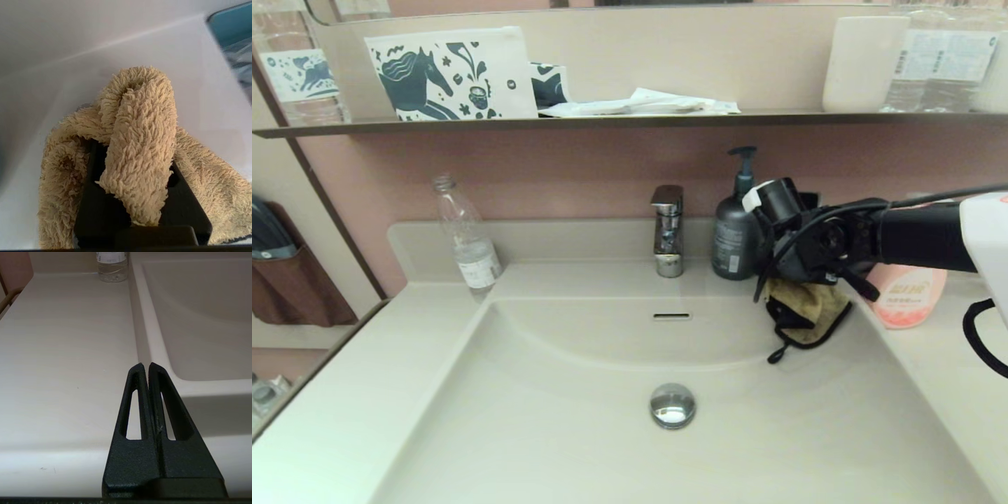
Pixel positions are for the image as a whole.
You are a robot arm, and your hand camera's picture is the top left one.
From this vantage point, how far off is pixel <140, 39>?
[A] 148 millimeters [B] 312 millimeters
[A]

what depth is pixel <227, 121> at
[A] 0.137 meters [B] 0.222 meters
[A]

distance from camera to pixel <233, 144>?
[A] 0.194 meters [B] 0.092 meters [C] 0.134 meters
[C]

